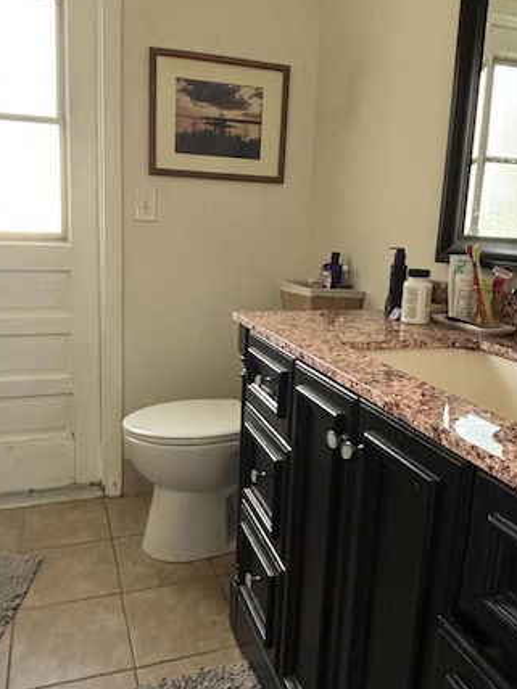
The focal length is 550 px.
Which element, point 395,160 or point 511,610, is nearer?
point 511,610

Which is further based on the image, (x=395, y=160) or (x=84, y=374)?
(x=84, y=374)

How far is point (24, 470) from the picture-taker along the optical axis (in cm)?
218

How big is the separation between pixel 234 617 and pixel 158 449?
1.69 feet

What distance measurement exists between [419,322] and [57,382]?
1425 mm

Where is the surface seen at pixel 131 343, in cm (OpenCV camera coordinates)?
(-51, -1, 215)

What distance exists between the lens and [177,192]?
2075mm

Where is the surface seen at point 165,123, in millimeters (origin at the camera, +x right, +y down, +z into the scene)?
(-353, -833, 2000)

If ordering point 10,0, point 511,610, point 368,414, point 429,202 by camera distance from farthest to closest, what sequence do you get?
point 10,0 > point 429,202 > point 368,414 > point 511,610

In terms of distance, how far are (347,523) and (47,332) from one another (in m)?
1.53

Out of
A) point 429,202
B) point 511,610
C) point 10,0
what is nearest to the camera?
point 511,610

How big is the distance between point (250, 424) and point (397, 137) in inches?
39.2

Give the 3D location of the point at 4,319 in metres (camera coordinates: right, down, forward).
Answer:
(-0.96, -0.10, 2.03)

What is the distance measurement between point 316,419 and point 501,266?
2.06 ft

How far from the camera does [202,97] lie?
6.65 ft

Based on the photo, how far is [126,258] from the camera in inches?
81.4

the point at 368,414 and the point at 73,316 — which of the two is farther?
the point at 73,316

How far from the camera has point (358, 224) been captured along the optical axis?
6.29 ft

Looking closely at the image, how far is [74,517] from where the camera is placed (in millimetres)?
2106

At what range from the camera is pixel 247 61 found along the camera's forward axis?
6.72ft

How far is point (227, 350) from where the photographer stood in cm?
229

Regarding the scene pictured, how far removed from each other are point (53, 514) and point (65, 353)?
0.62 metres

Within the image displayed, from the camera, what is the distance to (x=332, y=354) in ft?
3.44
